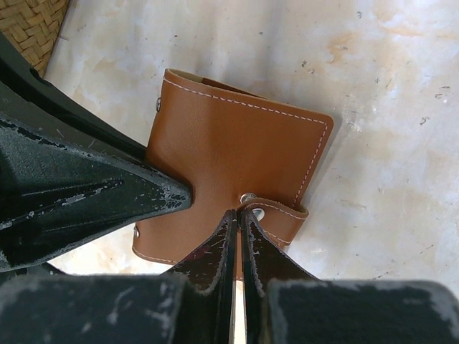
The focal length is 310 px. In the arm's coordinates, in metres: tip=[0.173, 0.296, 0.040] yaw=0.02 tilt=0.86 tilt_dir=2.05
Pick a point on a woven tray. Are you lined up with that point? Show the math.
Woven tray: at (28, 19)
Where the gripper would land, going straight down: (264, 205)
Error right in the image ~ -0.150 m
Error up in the image ~ 0.111 m
Image right, in the arm's axes = (cos(yaw), sin(yaw)) = (cos(0.02), sin(0.02)) = (1.000, 0.020)
Image up, in the arm's axes = (-sin(yaw), cos(yaw)) = (-0.020, 1.000)
Move = error right * image right + error up * image up = -0.150 * (1.000, 0.020) + 0.111 * (-0.020, 1.000) = (-0.152, 0.108) m
Goal = tip + move = (0.173, 0.296) + (-0.152, 0.108) = (0.021, 0.404) m
Distance to move = sqrt((-0.152)**2 + 0.108**2) = 0.186 m
Lined up (within 0.02 m)? 0.186 >= 0.02, so no
